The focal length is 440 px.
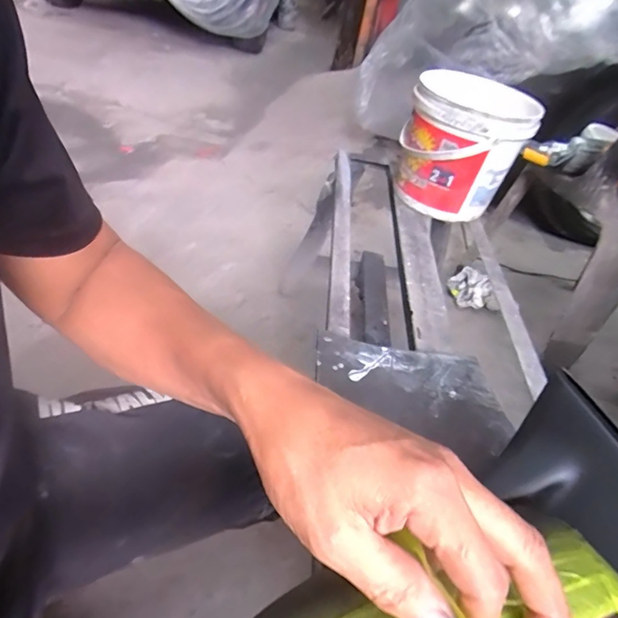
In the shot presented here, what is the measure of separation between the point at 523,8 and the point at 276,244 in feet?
3.262

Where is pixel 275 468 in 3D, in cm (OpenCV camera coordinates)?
(-1.5, 7.3, 20.3)

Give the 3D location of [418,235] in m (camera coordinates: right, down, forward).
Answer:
(0.175, -0.116, 0.702)

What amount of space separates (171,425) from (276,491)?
0.315 meters

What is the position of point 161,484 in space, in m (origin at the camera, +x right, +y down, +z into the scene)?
(-0.155, 0.184, 0.464)

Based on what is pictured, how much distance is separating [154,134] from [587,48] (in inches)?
67.94

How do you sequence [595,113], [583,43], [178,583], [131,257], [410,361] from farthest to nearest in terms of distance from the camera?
[595,113]
[583,43]
[178,583]
[410,361]
[131,257]

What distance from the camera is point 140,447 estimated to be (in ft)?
1.520

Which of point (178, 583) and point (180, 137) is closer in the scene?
point (178, 583)

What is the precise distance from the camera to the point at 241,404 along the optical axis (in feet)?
0.743

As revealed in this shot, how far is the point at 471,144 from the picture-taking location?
64.7cm

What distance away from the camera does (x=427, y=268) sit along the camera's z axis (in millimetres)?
642

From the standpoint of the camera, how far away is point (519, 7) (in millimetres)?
1299

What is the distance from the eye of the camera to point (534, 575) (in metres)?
0.189

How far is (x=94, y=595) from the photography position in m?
0.602

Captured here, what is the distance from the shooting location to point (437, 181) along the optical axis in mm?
707

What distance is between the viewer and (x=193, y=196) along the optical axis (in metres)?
1.575

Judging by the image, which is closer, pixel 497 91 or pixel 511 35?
pixel 497 91

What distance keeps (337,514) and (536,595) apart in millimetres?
95

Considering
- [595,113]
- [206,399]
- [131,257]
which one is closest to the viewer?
[206,399]

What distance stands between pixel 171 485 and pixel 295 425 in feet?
1.065

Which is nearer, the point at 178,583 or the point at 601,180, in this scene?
the point at 178,583

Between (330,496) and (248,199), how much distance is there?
1461mm
